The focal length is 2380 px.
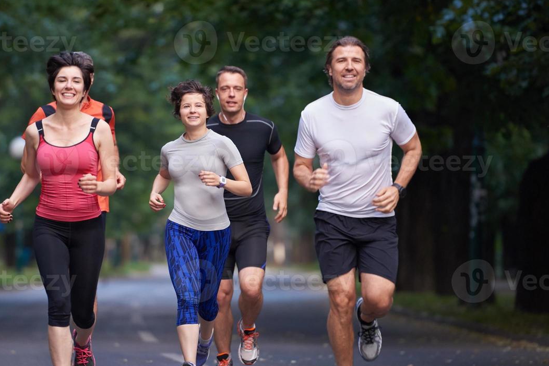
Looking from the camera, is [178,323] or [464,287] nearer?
[178,323]

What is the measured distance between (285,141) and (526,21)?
96.9 ft

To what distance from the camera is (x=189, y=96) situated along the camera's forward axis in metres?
15.9

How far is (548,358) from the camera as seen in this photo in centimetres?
2446

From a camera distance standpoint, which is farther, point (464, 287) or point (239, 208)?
point (464, 287)

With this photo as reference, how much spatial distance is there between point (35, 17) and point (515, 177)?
2118cm

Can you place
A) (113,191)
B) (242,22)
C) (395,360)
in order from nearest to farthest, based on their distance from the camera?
(113,191)
(395,360)
(242,22)

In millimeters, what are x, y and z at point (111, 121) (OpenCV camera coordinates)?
(-1128, -424, 16482)

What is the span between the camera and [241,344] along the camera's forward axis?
57.5 ft

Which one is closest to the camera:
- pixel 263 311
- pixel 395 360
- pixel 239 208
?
pixel 239 208

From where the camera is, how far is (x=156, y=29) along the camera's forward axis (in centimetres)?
4459

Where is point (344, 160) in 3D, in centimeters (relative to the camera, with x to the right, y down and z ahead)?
(43, -14, 1456)

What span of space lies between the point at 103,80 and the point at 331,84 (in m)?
57.7

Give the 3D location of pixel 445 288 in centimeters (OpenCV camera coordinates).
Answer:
(327, 202, 4570)

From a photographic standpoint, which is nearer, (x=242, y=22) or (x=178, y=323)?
(x=178, y=323)

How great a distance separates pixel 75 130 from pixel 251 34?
2246cm

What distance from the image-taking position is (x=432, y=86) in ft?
141

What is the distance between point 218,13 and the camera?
121 ft

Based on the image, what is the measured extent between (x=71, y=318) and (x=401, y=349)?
11.1 meters

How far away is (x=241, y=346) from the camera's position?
1761 centimetres

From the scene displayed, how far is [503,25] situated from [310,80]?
1522cm

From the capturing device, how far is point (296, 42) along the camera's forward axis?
41321mm

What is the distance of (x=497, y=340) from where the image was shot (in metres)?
29.9
